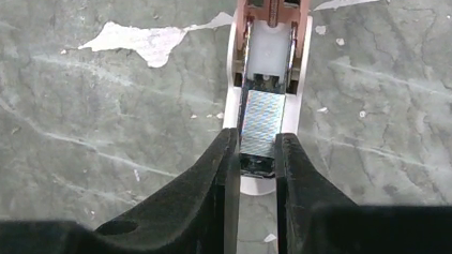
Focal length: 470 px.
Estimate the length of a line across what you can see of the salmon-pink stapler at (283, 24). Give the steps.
Actual size ≈ 2.6 cm
Edge pixels: (234, 19), (311, 27)
Size in pixels = sqrt((311 - 234)^2 + (27 - 19)^2) = 77 px
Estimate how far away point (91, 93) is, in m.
0.180
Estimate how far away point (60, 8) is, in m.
0.182
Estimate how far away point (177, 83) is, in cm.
18.0
